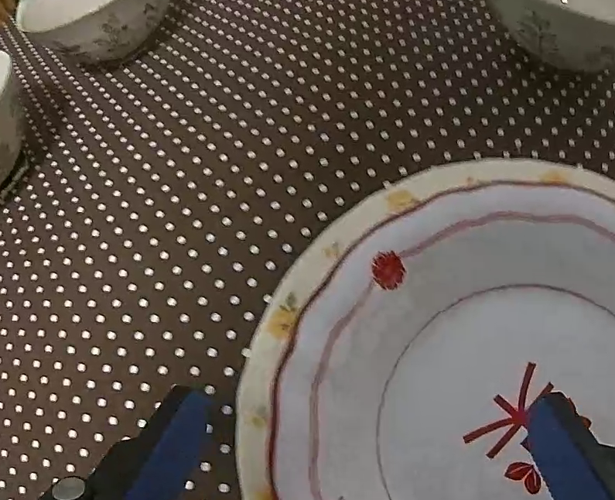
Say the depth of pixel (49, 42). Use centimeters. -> 27.3 cm
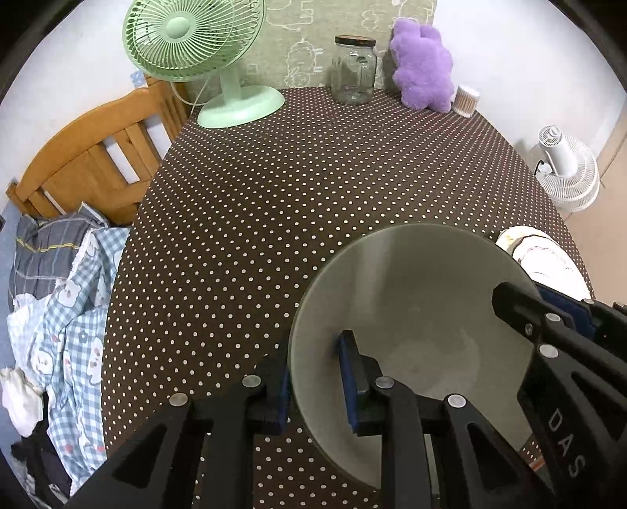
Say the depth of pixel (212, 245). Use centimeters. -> 22.7 cm
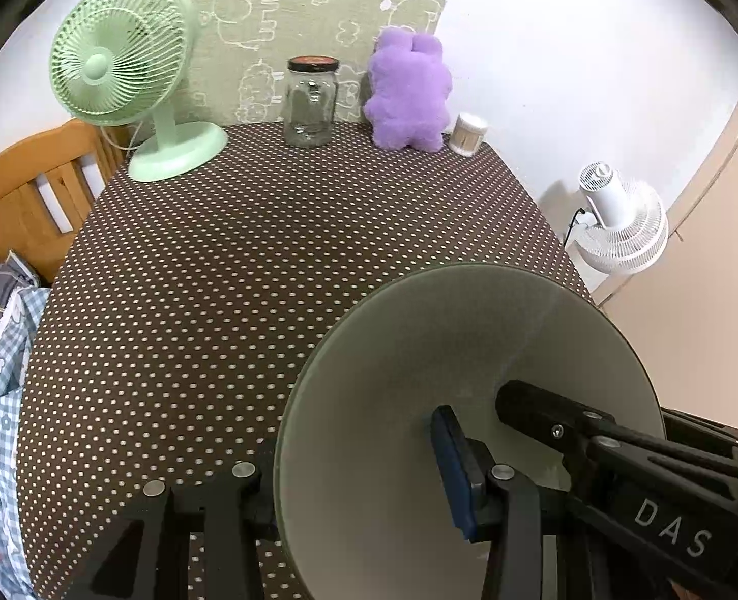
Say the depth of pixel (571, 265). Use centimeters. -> 38.6 cm
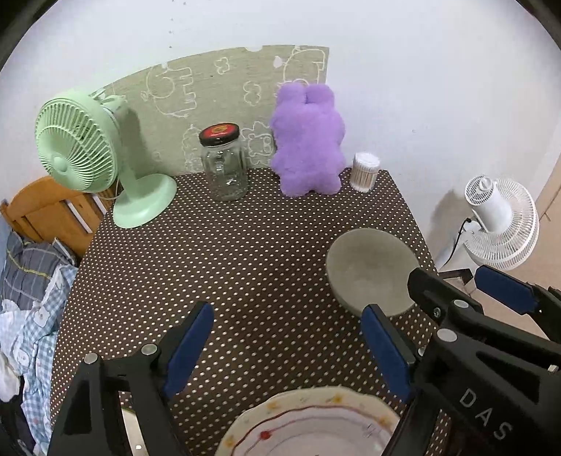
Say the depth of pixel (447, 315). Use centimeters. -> 6.5 cm
